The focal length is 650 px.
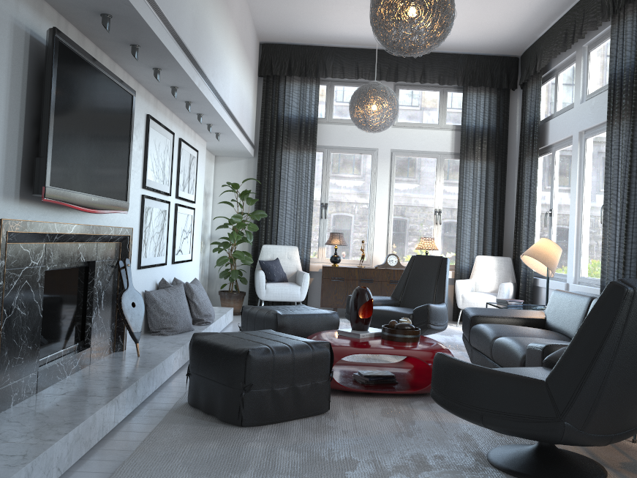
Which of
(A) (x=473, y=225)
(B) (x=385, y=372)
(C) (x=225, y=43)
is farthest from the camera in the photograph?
(A) (x=473, y=225)

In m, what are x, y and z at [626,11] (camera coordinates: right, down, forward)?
(2.46, -1.82, 5.10)

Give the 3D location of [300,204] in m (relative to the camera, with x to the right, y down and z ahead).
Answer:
(-0.21, -0.42, 7.93)

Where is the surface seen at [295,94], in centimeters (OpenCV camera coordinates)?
(-29, -177, 792)

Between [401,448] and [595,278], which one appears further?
[595,278]

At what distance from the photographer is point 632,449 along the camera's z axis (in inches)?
118

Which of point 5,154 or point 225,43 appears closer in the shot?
point 5,154

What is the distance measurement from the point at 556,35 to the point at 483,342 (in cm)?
379

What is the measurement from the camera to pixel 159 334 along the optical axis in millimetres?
4750

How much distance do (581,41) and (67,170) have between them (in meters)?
5.27

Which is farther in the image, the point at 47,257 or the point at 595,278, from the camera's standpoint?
the point at 595,278

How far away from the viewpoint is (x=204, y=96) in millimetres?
4651

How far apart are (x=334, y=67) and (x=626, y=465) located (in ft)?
19.9

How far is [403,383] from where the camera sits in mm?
4149

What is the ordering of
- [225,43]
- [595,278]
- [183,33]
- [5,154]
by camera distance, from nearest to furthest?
[5,154] < [183,33] < [225,43] < [595,278]

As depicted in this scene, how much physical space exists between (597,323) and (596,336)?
43 millimetres

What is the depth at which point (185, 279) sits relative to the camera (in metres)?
6.20

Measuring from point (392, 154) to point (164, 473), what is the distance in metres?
6.10

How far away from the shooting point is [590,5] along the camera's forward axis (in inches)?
226

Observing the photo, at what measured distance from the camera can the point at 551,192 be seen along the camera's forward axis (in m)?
7.01

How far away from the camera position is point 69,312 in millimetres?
3383

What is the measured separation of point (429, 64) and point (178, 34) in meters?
4.82

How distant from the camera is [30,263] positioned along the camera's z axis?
2787 millimetres
